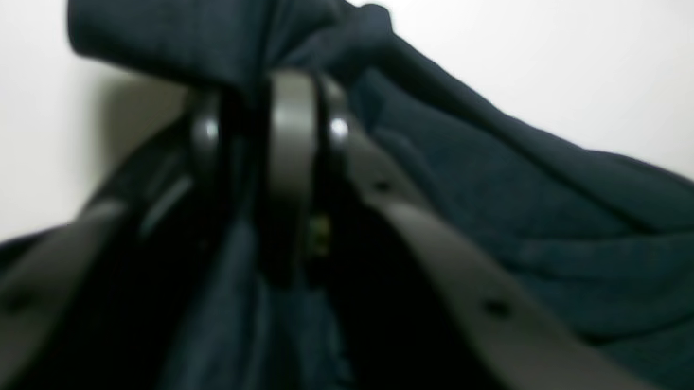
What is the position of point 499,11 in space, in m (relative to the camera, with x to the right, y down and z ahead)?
(0.069, -0.086, 0.248)

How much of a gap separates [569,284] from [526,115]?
0.253 ft

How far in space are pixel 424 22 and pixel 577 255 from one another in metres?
0.12

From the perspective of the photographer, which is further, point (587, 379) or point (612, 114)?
point (612, 114)

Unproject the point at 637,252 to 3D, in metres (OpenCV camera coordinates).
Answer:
(0.114, 0.022, 0.232)

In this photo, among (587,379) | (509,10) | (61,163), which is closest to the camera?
(587,379)

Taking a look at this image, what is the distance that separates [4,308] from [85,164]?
0.473ft

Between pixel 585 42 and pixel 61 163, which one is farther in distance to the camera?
pixel 585 42

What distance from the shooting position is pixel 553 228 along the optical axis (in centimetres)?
22.9

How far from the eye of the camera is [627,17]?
10.78 inches

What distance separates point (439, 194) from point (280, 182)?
122 millimetres

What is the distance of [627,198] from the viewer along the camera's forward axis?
235 mm

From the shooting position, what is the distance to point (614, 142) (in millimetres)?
271

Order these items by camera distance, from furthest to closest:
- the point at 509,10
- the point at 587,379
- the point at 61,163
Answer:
the point at 509,10, the point at 61,163, the point at 587,379

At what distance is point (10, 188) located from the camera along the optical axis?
0.578 feet

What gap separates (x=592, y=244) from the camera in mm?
230

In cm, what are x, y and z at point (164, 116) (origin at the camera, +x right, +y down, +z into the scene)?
(-7.3, -3.1, 19.5)

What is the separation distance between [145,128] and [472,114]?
131 mm

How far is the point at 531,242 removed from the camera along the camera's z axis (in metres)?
0.23

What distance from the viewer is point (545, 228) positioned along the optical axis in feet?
0.75

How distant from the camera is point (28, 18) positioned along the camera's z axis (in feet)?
0.57

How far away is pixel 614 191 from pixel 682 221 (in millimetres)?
32

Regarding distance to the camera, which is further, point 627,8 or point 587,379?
point 627,8
